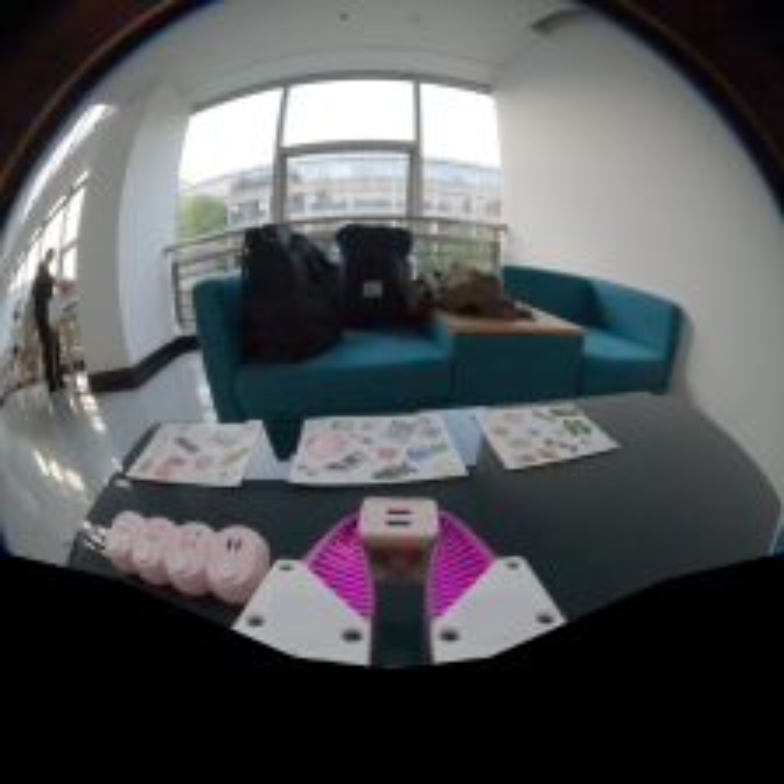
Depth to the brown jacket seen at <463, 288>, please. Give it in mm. Roughly 852 millimetres
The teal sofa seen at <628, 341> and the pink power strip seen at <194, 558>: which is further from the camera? The teal sofa
